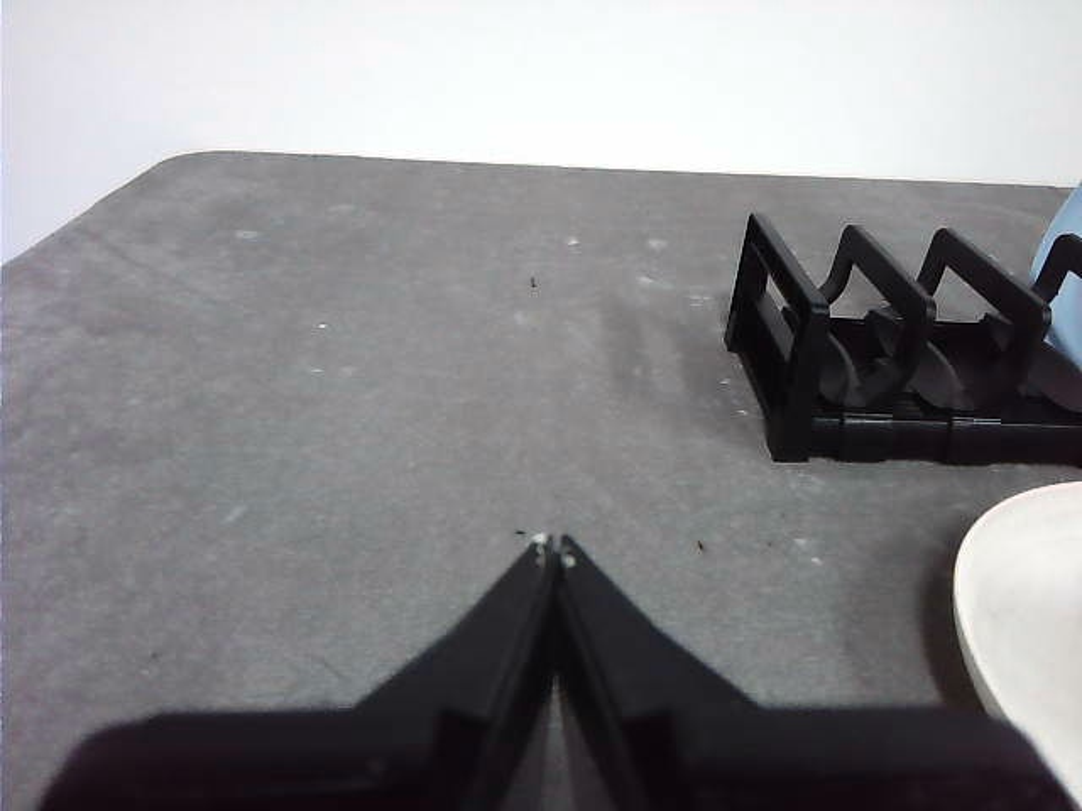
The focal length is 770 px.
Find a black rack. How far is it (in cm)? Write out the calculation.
Position in the image: (888, 384)
Endpoints: (726, 337), (1043, 342)
Size in the image = sqrt((1043 - 726)^2 + (342 - 337)^2) = 317 px
Real size: about 15.8 cm
Distance = focal length * real size / size in the image = 770 * 15.8 / 317 = 38.4 cm
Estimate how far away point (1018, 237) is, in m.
0.63
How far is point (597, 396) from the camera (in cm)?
39.7
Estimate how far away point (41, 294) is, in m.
0.46
